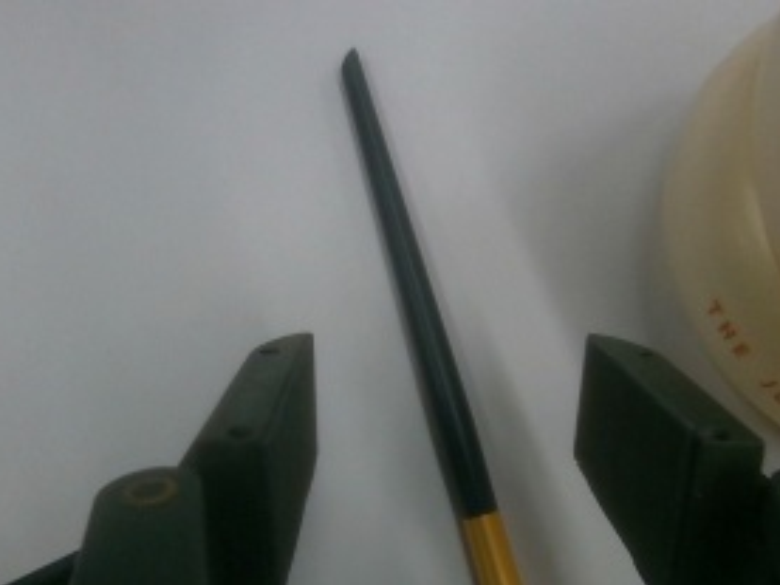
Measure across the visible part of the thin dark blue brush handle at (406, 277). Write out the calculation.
Actual size ≈ 10.5 cm
Opposite edges: (342, 70), (480, 512)
Size in the image = √((480 − 342)² + (512 − 70)²) = 463 px
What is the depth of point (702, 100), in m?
0.123
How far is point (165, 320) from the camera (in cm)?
13.5
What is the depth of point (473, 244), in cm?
14.0
